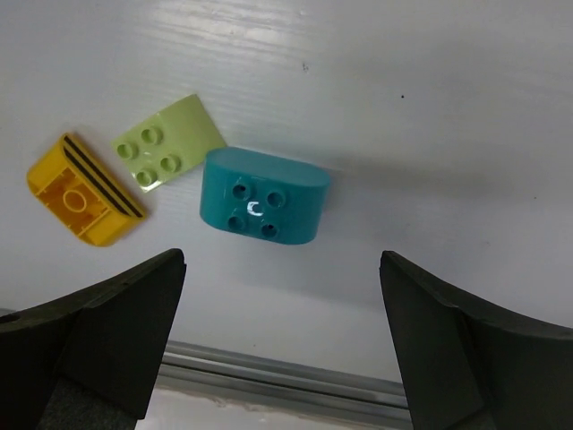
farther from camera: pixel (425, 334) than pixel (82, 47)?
No.
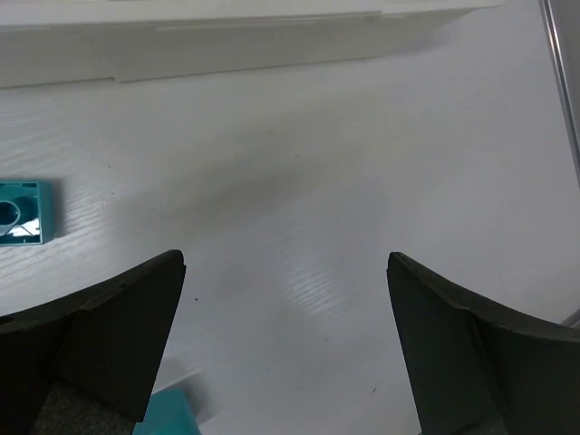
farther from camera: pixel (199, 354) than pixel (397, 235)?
No.
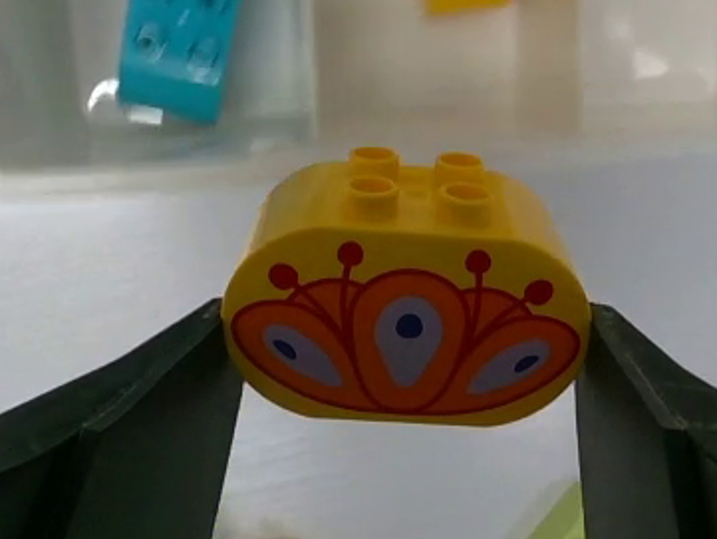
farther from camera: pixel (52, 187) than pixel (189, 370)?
Yes.
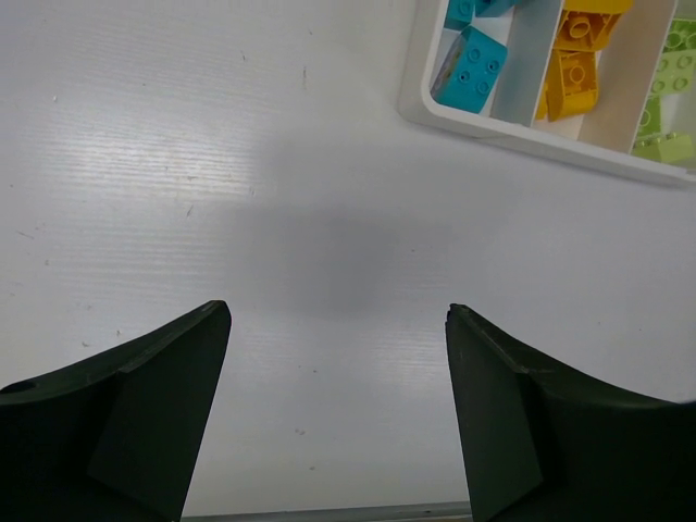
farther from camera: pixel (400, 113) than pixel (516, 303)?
No.
